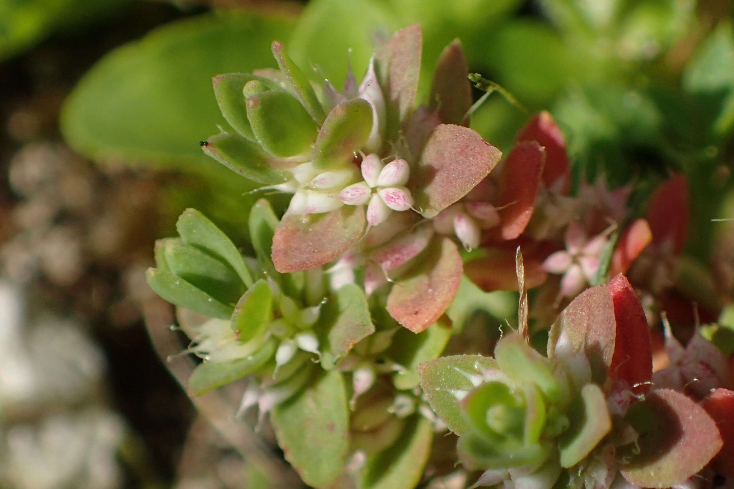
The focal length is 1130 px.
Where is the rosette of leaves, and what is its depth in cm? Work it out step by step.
Pixel: (361, 166)
Opposite edges: (255, 71), (460, 260)
Apparent size = sqrt((460 - 255)**2 + (260 - 71)**2) = 279 px
Actual size ~ 1.4 cm
Distance from the camera = focal length * actual size / apparent size = 1130 * 1.4 / 279 = 5.7 cm
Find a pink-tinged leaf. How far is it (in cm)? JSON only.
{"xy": [630, 338], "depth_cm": 5.8}
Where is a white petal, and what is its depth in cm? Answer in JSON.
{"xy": [332, 179], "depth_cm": 5.8}
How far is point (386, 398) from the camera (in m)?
0.065
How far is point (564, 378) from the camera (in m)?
0.054
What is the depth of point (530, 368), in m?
0.052
